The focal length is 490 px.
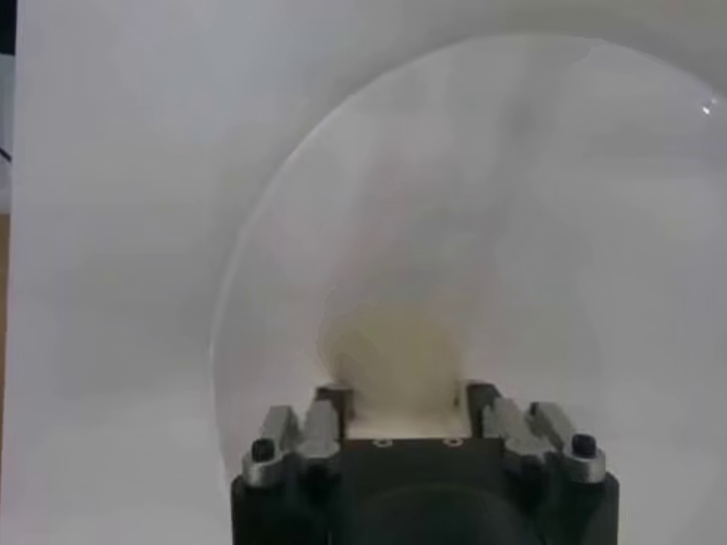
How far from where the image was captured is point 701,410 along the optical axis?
0.829 ft

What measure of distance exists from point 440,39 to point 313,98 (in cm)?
6.8

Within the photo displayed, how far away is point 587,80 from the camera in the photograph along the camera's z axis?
0.786 ft

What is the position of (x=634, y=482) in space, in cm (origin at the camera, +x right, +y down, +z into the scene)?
(14.5, 11.2, 25.1)

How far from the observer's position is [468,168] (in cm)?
23.7

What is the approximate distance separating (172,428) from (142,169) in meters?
0.12

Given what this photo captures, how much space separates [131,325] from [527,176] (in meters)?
0.20

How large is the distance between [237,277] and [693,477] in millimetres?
264

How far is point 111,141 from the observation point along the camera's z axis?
0.746ft

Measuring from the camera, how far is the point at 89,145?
22.7 centimetres

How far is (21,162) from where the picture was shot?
22.5cm

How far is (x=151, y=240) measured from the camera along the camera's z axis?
0.23 meters

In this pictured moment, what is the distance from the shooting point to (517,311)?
243mm

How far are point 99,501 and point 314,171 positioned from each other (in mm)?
187

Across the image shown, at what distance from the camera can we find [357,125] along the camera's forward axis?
23.1 cm

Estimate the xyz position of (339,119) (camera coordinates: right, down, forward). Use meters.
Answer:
(-0.011, -0.072, 0.231)

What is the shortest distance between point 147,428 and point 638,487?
25.4 cm

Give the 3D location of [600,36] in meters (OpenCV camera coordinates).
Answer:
(0.120, -0.120, 0.243)
